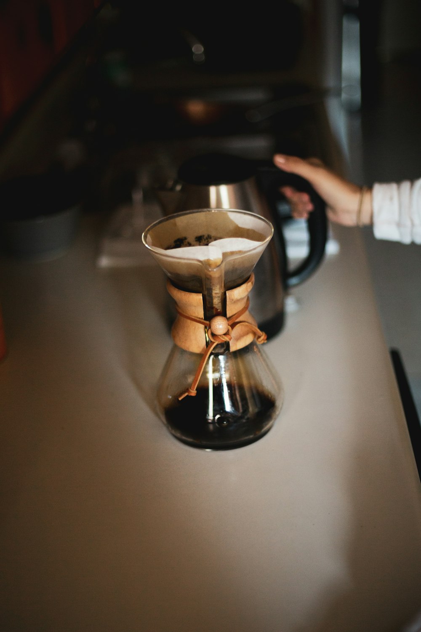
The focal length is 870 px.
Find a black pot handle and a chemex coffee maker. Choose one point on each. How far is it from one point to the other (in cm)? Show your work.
Black pot handle: at (313, 220), depth: about 98.4 cm
Chemex coffee maker: at (214, 328), depth: about 77.4 cm
Difference in the image plane: about 16.4 cm
Depth difference = 98.4 - 77.4 = 21.0 cm
Total distance = sqrt(difference in the image plane^2 + depth difference^2) = sqrt(16.4^2 + 21.0^2) = 26.6 cm
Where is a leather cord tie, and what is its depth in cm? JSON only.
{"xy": [217, 337], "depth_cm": 77.9}
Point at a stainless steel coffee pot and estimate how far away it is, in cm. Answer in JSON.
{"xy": [262, 202], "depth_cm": 93.1}
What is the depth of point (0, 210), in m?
1.158
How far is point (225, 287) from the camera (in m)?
0.787
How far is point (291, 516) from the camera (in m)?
0.794
